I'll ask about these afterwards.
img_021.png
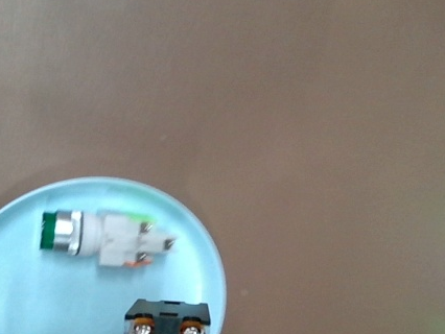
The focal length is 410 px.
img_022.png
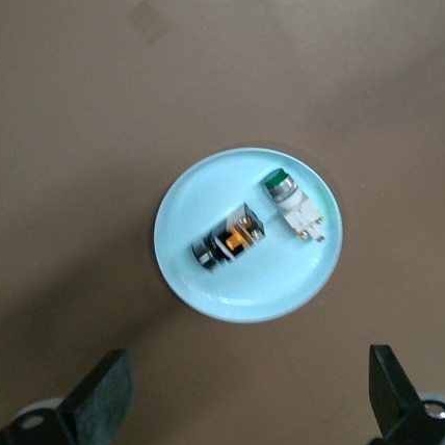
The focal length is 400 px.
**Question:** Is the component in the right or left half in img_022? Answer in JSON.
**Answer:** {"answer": "right"}

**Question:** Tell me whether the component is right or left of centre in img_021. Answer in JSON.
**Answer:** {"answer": "left"}

